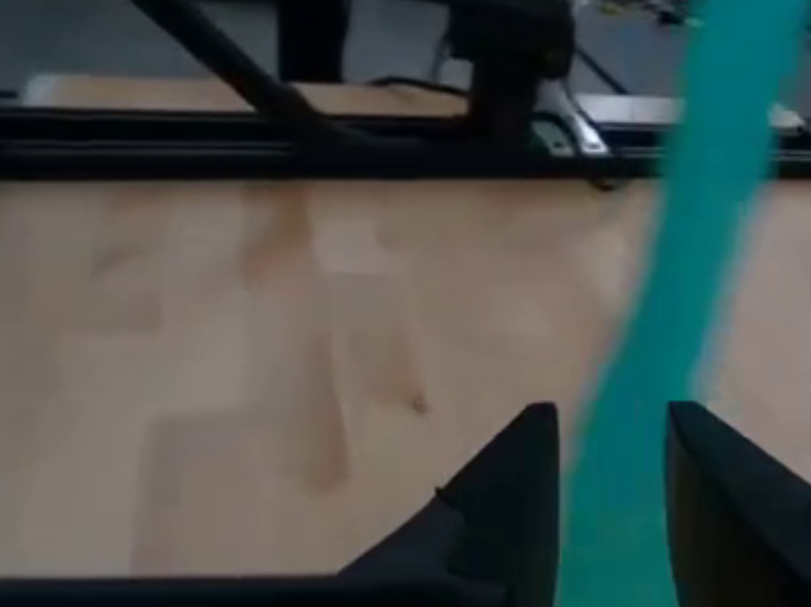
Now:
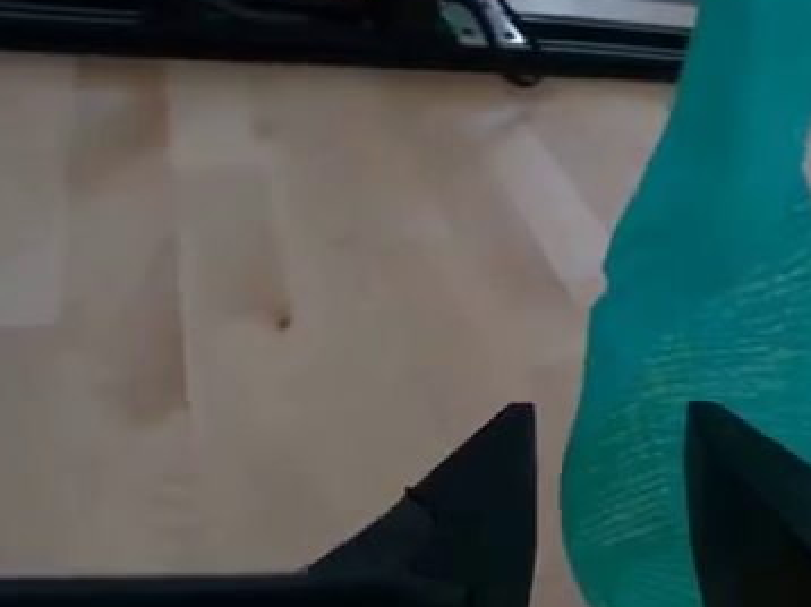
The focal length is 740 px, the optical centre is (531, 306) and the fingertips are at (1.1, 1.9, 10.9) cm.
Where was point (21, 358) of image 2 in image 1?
[222, 440]
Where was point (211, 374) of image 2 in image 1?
[366, 452]
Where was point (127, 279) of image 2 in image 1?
[295, 372]
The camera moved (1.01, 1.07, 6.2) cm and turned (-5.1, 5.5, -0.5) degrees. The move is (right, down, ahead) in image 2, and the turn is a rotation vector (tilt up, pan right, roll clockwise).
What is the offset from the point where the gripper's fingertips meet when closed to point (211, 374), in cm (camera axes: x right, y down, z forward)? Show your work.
In image 1: (366, 452)
Lens distortion: small
Without the rotation = (366, 452) rotated by (5.1, -5.5, 0.5) degrees = (291, 386)
Shift in x = 291 - 211 = 80 px
Pixels from centre = 291 - 531 = -240 px
Depth = (focal length * move right - pixels from centre * move ahead) / shift = (740 * 1.01 - (-240) * 6.2) / 80 = (747.4 - (-1488)) / 80 = 2235.4 / 80 = 27.9 cm
Right of the camera = (x - centre x) * depth / focal length = (211 - 531) * 27.9 / 740 = -12.1 cm
Down from the camera = (y - centre y) * depth / focal length = (374 - 306) * 27.9 / 740 = 2.6 cm
Offset = (right, down, depth) - fingertips = (-12.1, 2.6, 27.9) - (1.1, 1.9, 10.9) = (-13.2, 0.7, 17.0) cm
Between the fingers? no
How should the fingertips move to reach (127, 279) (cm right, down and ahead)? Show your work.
In image 1: (295, 372)
Lens distortion: small
Without the rotation = (295, 372) rotated by (5.1, -5.5, 0.5) degrees = (215, 305)
Shift in x = 215 - 127 = 88 px
Pixels from centre = 215 - 531 = -316 px
Depth = (focal length * move right - pixels from centre * move ahead) / shift = (740 * 1.01 - (-316) * 6.2) / 88 = (747.4 - (-1959.2)) / 88 = 2706.6 / 88 = 30.8 cm
Right of the camera ≈ -17.0 cm
Down from the camera ≈ -1.1 cm
Offset = (right, down, depth) - fingertips = (-17.0, -1.1, 30.8) - (1.1, 1.9, 10.9) = (-18.1, -3.0, 19.9) cm
Between the fingers? no
